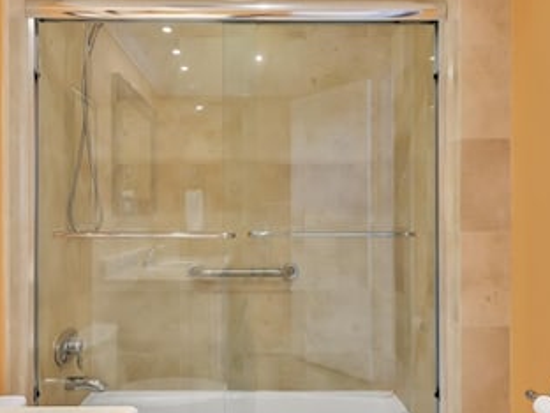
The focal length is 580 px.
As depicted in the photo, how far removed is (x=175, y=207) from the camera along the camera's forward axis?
8.41 ft

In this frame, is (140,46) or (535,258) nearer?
(535,258)

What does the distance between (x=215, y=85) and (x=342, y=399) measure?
1.48m

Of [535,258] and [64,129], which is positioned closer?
[535,258]

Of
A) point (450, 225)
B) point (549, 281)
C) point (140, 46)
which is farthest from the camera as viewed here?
point (140, 46)

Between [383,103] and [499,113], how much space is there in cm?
70

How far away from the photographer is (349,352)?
2631mm

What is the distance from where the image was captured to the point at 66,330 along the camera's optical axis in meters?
2.30

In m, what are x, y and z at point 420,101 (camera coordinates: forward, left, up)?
(2.31, -0.57, 0.41)

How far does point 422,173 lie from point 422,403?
0.89 meters

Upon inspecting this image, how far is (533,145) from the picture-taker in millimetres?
1776

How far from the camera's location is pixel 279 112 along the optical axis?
8.53ft

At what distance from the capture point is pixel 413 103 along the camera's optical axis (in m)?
2.38

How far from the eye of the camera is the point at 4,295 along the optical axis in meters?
1.92

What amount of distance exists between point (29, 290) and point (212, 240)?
0.81m

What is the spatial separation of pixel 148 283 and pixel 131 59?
3.17ft

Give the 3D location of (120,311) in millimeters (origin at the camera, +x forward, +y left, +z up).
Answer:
(2524, 687, -467)

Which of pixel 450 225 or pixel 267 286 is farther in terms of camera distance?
pixel 267 286

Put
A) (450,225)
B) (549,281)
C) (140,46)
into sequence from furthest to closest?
(140,46) → (450,225) → (549,281)

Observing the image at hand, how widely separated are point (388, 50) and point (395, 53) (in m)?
0.03

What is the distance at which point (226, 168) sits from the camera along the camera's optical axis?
8.37 feet

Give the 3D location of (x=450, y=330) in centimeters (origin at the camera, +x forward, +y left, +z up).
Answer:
(202, -61, -43)

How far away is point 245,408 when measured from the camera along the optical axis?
2386 mm
